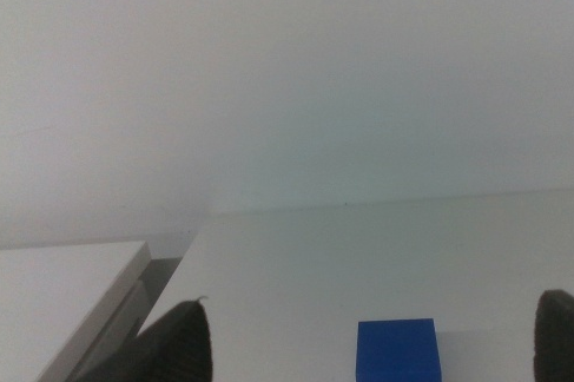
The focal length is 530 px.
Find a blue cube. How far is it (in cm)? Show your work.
Position in the image: (397, 373)
Edge pixels: (356, 364), (439, 364)
Apparent size = 439 − 356 = 83 px
True size ≈ 4.9 cm
Distance = focal length × true size ÷ apparent size = 530 × 4.9 ÷ 83 = 31.3 cm
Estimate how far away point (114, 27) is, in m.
0.564
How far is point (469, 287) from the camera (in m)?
0.469
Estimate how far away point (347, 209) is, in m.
0.638
